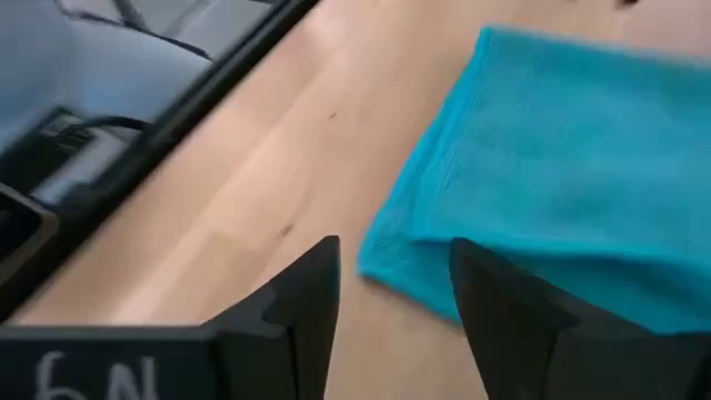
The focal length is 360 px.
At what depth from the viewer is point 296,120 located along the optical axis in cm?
20.1

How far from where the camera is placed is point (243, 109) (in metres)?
0.213

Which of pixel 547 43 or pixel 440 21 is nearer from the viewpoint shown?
pixel 547 43

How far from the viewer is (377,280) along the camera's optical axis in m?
0.145

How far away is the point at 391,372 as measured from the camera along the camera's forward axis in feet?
0.414

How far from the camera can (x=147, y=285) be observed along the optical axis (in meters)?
0.160

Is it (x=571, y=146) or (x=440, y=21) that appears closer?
(x=571, y=146)

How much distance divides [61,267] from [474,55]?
234mm

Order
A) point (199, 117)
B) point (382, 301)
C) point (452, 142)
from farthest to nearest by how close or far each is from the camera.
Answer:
point (199, 117), point (452, 142), point (382, 301)

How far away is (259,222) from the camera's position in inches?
6.65

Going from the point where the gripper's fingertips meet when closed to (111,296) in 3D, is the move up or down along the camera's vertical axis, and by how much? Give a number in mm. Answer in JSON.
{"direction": "down", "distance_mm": 24}

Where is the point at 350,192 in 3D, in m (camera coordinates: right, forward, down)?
(-0.003, 0.170, -0.004)

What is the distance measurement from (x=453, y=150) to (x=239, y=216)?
0.106m

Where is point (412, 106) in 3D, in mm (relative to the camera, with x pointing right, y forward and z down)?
(30, 194, -51)

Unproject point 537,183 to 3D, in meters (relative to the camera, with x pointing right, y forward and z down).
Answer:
(0.077, 0.152, -0.007)

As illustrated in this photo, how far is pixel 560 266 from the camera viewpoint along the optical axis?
0.133 m

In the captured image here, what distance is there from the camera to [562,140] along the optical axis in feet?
0.529

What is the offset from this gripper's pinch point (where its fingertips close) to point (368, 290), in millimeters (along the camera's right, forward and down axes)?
(-6, 34, 17)

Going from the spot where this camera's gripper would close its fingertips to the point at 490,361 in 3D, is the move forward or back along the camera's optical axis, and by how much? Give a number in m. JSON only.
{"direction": "back", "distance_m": 0.030}

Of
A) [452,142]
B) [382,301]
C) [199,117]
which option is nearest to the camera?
[382,301]

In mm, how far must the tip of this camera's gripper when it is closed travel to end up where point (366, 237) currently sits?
44

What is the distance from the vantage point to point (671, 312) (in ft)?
0.395

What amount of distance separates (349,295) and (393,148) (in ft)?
0.253

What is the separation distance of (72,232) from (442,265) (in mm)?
172

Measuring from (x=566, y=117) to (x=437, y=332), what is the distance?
117 millimetres

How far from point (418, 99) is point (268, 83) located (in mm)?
94
